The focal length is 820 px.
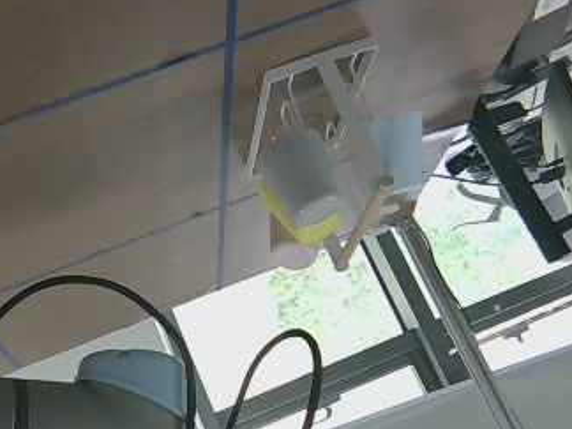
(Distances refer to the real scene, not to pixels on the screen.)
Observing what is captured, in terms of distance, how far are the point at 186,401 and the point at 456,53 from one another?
65.1 cm

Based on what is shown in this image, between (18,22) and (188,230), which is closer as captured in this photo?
(18,22)

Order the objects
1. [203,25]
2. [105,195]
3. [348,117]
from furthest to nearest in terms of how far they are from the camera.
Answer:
[105,195] > [348,117] > [203,25]

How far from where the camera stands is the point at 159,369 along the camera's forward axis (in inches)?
23.01

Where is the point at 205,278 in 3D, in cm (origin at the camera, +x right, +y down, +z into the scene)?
(-14.3, 11.3, 145.2)

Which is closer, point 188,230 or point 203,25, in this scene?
point 203,25

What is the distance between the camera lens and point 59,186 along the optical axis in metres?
0.916

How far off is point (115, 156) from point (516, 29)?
1.742ft

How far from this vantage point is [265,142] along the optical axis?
1047 millimetres

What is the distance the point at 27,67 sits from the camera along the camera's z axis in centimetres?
71.1

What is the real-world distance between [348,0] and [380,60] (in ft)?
0.529

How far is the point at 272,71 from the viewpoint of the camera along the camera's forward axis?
0.905 meters

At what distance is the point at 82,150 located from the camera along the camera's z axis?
2.866ft

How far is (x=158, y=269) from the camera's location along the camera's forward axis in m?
1.297

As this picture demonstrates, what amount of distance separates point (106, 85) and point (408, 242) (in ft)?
3.056

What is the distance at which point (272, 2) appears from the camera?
795mm

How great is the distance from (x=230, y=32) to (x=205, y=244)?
0.540 m

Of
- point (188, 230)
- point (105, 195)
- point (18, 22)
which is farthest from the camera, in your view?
point (188, 230)

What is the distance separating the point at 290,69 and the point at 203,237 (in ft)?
1.392

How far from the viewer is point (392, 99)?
1.115 meters

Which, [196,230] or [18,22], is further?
[196,230]

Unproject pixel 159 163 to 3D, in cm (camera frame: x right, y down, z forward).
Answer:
(-15.0, -6.1, 97.8)

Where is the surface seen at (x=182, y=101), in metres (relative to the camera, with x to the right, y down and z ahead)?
(-0.110, -0.119, 0.878)
